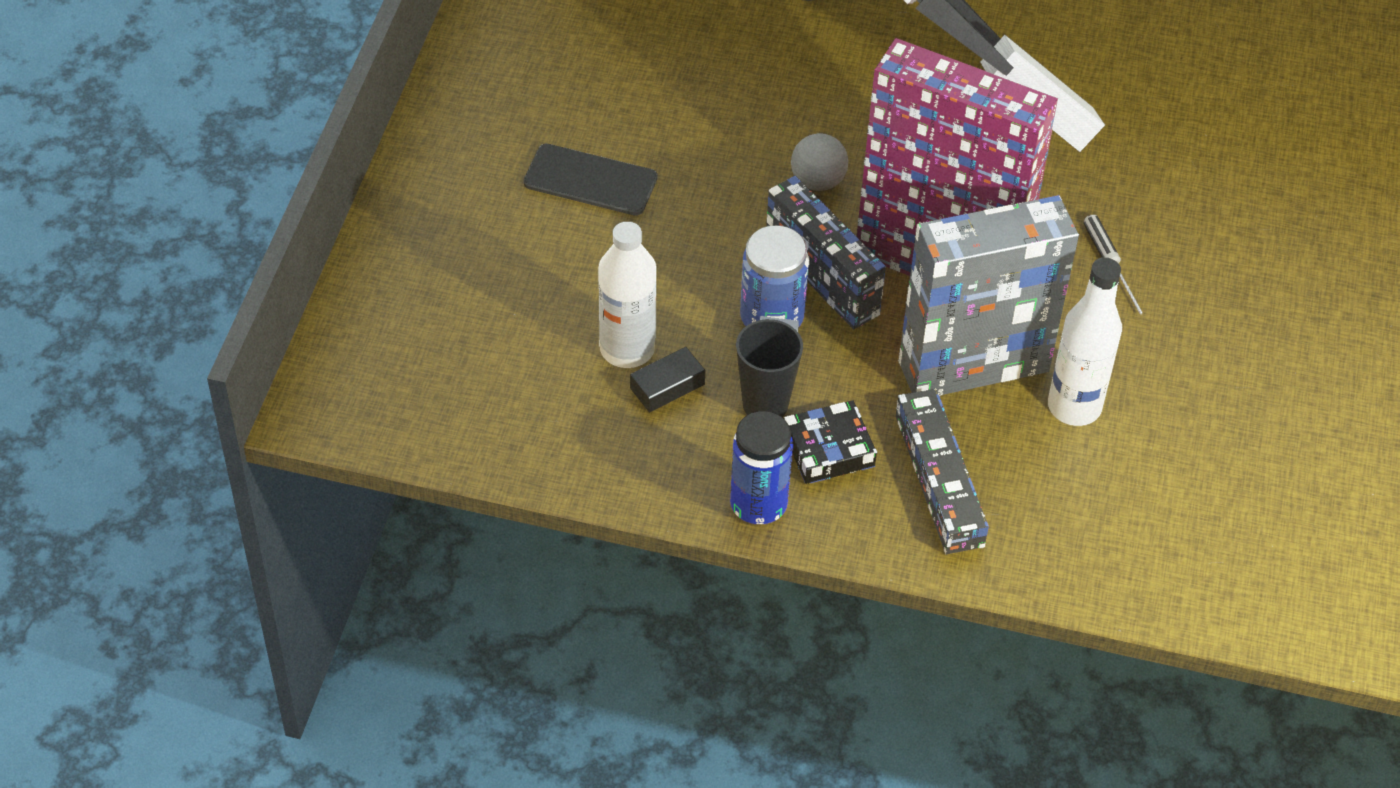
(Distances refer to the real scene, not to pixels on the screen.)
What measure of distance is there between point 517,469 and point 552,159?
0.443 metres

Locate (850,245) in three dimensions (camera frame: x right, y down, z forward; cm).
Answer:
(16.7, -16.5, 279.3)

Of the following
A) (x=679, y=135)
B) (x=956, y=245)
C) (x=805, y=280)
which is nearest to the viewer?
(x=956, y=245)

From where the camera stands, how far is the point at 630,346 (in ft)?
9.058

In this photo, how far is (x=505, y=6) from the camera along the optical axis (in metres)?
3.131

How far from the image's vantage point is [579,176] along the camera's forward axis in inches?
116.17

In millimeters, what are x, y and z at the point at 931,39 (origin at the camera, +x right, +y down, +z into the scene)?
(286, -438, 3112)

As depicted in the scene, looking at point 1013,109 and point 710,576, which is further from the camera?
point 710,576

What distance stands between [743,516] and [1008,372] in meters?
0.353

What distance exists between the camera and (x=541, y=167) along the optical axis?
295.8cm

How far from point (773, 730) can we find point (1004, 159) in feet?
2.980

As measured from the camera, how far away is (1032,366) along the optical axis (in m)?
2.782

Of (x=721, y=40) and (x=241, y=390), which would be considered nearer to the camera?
(x=241, y=390)

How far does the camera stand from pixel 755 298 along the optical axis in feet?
9.089

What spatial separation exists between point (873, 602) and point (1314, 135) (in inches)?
33.03

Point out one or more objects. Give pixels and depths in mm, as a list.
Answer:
- box (830, 253): 2788 mm
- bottle (627, 299): 2696 mm

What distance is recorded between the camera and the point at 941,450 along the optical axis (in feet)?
8.803

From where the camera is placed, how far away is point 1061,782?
3.188 metres
